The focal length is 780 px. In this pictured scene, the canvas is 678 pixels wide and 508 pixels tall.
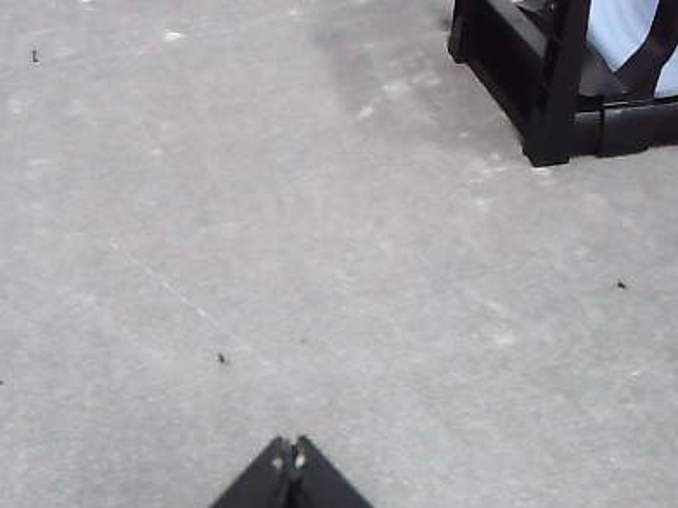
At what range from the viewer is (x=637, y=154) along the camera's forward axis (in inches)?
14.23

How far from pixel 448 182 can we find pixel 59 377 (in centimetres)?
18.1

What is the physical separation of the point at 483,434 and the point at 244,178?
161 mm

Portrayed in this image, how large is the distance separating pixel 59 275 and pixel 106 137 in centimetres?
10.1

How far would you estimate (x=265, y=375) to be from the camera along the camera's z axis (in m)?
0.251

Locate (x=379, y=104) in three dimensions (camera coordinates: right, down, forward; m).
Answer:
(0.020, -0.074, 0.395)

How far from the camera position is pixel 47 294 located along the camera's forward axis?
280mm

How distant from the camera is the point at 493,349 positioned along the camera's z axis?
264 mm

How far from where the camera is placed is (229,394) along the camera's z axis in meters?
0.245

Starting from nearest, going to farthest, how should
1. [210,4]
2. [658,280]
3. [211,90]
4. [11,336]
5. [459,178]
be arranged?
[11,336] → [658,280] → [459,178] → [211,90] → [210,4]

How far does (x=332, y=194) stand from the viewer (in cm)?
33.4

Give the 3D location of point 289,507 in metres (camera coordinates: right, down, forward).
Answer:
(-0.007, 0.036, 0.108)

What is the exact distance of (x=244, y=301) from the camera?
0.279 meters

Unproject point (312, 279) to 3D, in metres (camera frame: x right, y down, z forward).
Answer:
(-0.010, 0.009, 0.291)

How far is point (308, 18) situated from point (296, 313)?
0.847ft

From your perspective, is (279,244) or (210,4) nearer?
(279,244)

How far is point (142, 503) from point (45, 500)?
0.090 ft

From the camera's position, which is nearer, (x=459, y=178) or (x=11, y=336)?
(x=11, y=336)

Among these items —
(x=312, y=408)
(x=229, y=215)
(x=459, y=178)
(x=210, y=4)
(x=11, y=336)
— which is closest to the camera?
(x=312, y=408)

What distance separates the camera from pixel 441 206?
0.329 meters

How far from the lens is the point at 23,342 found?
0.260 meters

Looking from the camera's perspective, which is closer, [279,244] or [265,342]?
[265,342]

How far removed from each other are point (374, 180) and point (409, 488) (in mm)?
157
